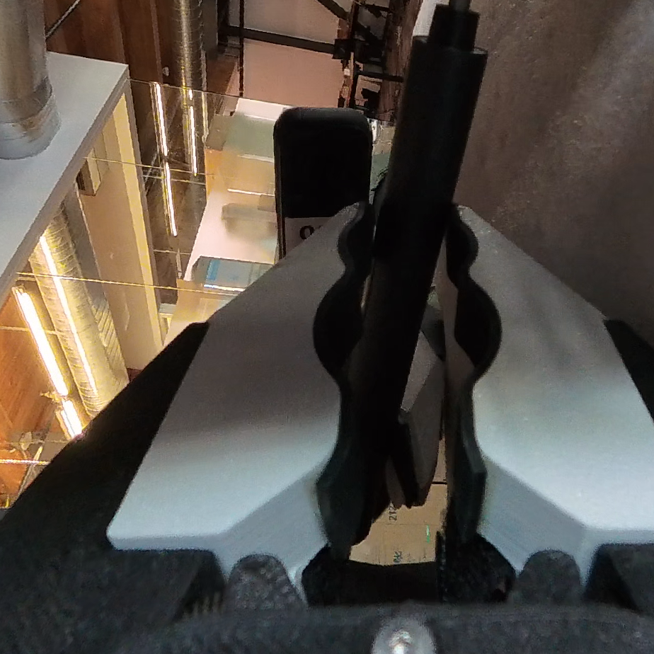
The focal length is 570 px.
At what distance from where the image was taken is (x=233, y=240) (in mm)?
3210

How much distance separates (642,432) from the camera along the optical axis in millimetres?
72

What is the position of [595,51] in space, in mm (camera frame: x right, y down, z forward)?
(64, -66, 120)

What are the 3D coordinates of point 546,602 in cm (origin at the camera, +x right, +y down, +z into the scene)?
(2.2, 2.7, 5.8)

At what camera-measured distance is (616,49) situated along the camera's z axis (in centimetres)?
11.1

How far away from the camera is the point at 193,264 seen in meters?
3.070

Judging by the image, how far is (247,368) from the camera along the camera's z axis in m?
0.090

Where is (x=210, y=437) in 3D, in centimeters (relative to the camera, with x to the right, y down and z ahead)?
(-1.4, 1.3, 8.1)

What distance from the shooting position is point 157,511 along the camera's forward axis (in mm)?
73

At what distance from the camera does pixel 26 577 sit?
0.069m

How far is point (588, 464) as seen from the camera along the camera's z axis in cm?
6.9

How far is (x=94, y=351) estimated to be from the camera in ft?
15.668
